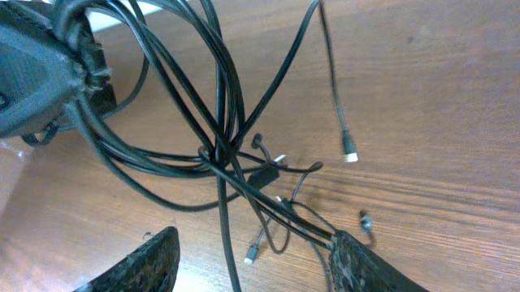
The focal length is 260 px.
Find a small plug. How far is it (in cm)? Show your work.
Location: (349, 146)
Endpoints: (345, 130), (351, 161)
Size in the image = √((351 − 345)² + (161 − 130)²) = 32 px
True size ≈ 3.9 cm
Distance from the camera = focal length × true size / size in the image = 260 × 3.9 / 32 = 31.7 cm
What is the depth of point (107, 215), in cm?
47.0
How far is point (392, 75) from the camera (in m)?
0.32
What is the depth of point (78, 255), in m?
0.47
